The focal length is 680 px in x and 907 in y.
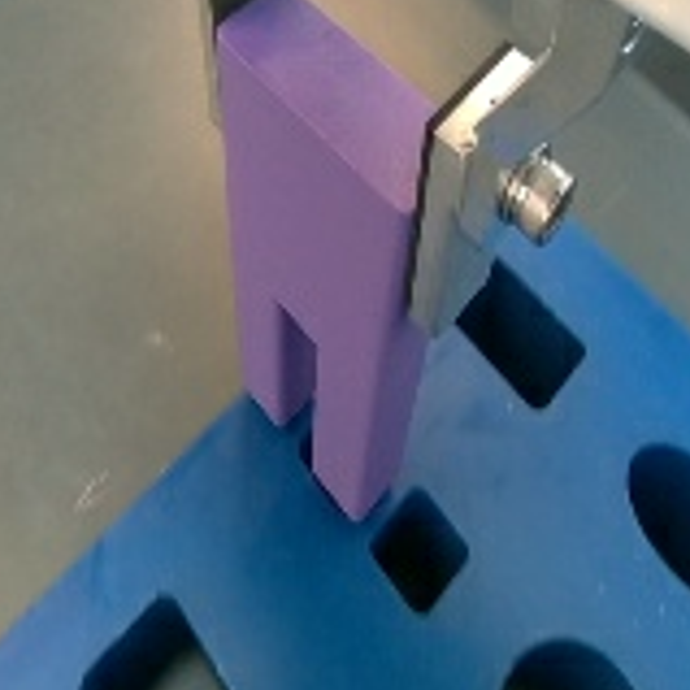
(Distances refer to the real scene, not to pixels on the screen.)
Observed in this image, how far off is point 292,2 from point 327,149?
0.105 feet

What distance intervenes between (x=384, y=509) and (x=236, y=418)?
52 millimetres

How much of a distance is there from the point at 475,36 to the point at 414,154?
273 mm

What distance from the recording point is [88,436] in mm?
268

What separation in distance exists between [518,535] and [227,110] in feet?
0.422

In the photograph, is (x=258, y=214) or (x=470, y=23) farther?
(x=470, y=23)

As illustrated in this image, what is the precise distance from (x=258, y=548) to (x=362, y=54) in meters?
0.117

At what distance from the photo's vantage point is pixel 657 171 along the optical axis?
336 mm

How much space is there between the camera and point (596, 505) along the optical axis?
21.3 centimetres

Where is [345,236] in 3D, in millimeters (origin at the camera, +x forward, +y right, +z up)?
(132, 0, 16)

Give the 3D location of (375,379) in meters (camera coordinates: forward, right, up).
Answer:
(0.151, 0.007, -0.006)

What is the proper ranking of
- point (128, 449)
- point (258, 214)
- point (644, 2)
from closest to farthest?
1. point (644, 2)
2. point (258, 214)
3. point (128, 449)

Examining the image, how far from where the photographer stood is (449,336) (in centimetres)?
23.4

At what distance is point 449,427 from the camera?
221mm

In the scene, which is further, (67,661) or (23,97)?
(23,97)

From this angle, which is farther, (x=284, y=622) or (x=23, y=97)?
(x=23, y=97)

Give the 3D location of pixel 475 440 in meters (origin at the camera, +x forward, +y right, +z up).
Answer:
(0.220, 0.041, -0.023)

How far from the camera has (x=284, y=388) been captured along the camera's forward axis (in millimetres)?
202

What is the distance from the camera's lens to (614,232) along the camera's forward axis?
1.052 feet

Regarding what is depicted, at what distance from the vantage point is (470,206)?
109 millimetres

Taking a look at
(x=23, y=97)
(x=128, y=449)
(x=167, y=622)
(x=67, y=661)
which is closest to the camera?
(x=67, y=661)

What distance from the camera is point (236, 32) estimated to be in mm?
135

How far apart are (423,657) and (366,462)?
0.161ft
